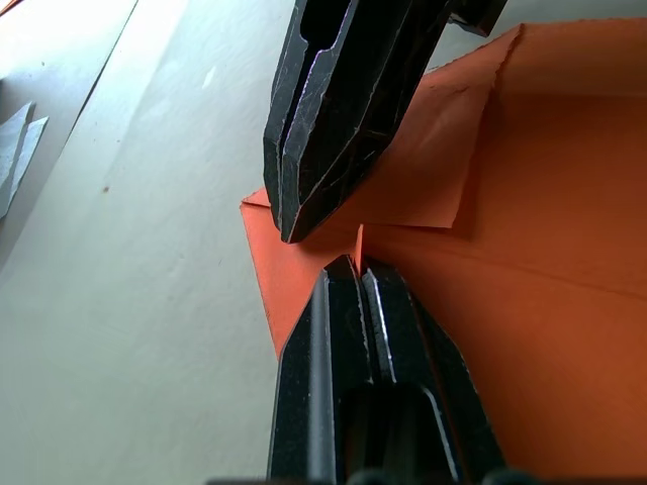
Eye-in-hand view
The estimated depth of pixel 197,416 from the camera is 11.5 centimetres.
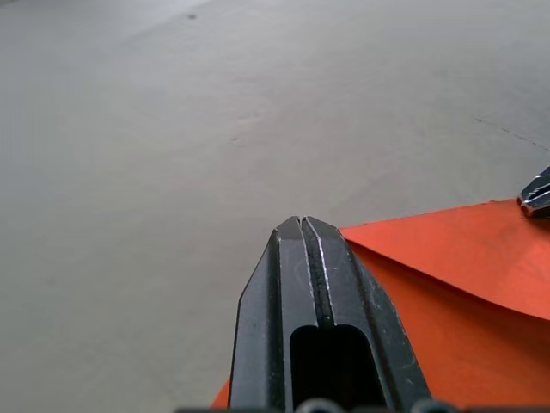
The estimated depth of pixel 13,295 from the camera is 9.3 centimetres.
